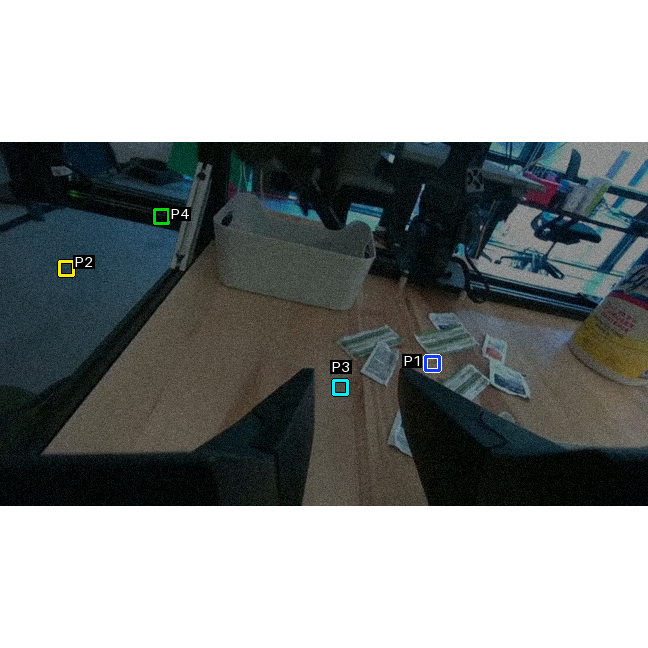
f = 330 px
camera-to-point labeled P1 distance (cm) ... 39.1
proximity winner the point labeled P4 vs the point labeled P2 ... point labeled P4
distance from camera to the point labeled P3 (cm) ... 32.6
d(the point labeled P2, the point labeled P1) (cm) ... 199.0
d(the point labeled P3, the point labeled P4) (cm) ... 41.3
